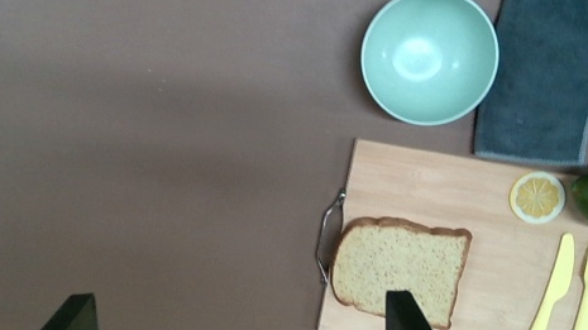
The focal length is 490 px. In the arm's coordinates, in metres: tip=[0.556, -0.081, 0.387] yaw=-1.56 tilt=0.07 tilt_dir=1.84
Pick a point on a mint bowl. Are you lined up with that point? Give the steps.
Mint bowl: at (430, 48)
Where the gripper would land: (286, 127)
Error right in the image ≈ 0.153 m
Error up in the image ≈ 0.085 m
Image right, in the arm's axes = (cos(yaw), sin(yaw)) = (cos(-1.56), sin(-1.56)) = (0.011, -1.000)
Image up, in the arm's axes = (-sin(yaw), cos(yaw)) = (1.000, 0.011)
Move = error right × image right + error up × image up = 0.153 × (0.011, -1.000) + 0.085 × (1.000, 0.011) = (0.087, -0.152) m
New position = tip + move = (0.556, -0.081) + (0.087, -0.152) = (0.643, -0.233) m
Distance to move = √(0.087² + (-0.152)²) = 0.175 m
Lined up (within 0.02 m)? 0.175 ≥ 0.02, so no
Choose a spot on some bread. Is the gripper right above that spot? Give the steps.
Bread: at (386, 254)
Where the gripper would land: (286, 127)
Error right in the image ≈ 0.109 m
Error up in the image ≈ -0.137 m
Image right, in the arm's axes = (cos(yaw), sin(yaw)) = (cos(-1.56), sin(-1.56)) = (0.011, -1.000)
Image up, in the arm's axes = (-sin(yaw), cos(yaw)) = (1.000, 0.011)
Move = error right × image right + error up × image up = 0.109 × (0.011, -1.000) + (-0.137) × (1.000, 0.011) = (-0.136, -0.111) m
New position = tip + move = (0.556, -0.081) + (-0.136, -0.111) = (0.420, -0.192) m
Distance to move = √((-0.136)² + (-0.111)²) = 0.176 m
Lined up (within 0.02 m)? 0.176 ≥ 0.02, so no
